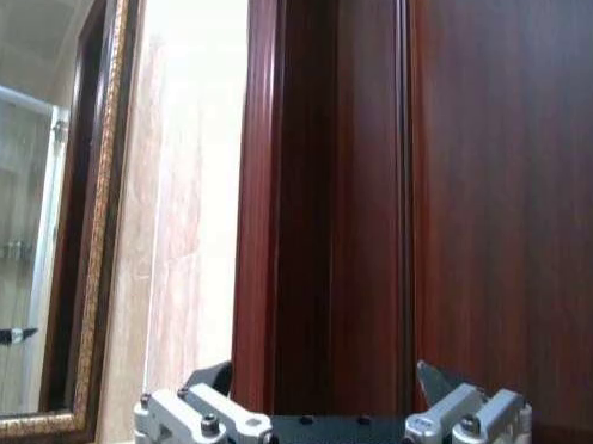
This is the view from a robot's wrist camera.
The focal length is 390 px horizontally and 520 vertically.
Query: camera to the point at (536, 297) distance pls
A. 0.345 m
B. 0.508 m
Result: A
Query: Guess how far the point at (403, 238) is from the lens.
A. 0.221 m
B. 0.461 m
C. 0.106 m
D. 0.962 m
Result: B
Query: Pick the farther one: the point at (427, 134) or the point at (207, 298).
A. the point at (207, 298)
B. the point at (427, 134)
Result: A
